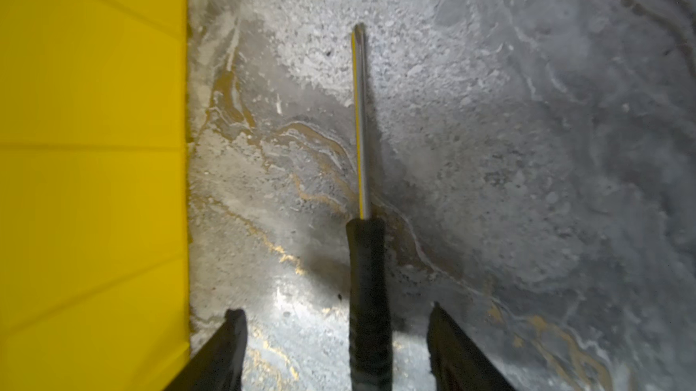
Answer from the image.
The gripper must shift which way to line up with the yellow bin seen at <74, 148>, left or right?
Left.
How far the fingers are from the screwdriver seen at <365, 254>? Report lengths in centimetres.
About 2.5 cm.
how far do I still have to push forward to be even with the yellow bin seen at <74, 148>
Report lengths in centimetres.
About 1.4 cm.
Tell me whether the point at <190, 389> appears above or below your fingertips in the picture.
Below.
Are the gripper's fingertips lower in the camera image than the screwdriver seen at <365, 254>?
Yes.
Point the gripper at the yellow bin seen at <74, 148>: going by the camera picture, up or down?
Up.
